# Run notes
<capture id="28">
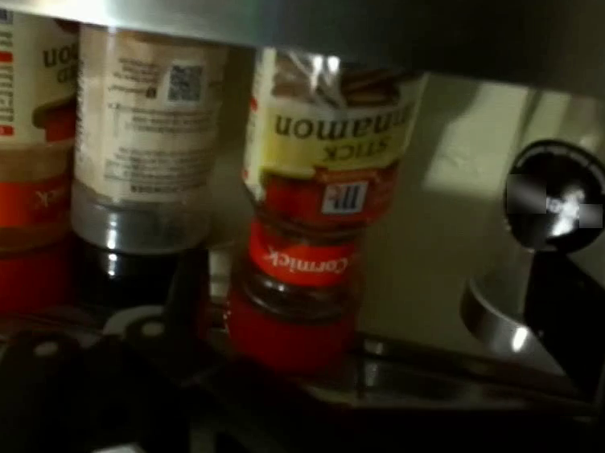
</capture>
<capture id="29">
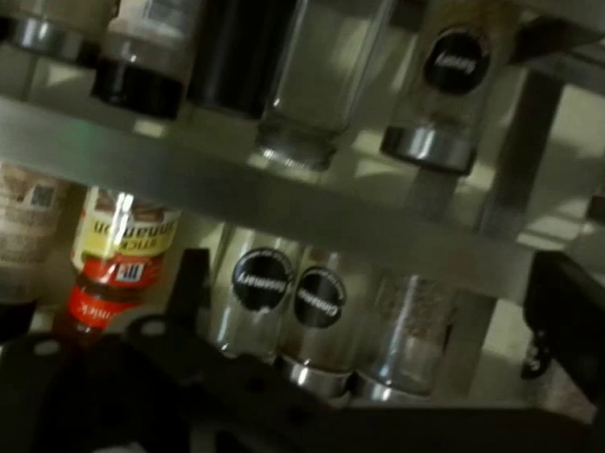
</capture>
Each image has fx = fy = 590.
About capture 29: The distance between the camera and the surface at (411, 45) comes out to 31.6 centimeters.
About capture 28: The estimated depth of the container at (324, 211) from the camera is 15.5 centimeters.
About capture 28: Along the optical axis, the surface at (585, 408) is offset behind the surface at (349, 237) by 4.4 centimeters.
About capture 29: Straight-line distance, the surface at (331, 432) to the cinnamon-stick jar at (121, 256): 20.3 centimeters.
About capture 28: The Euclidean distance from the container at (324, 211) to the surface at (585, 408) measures 12.2 centimeters.
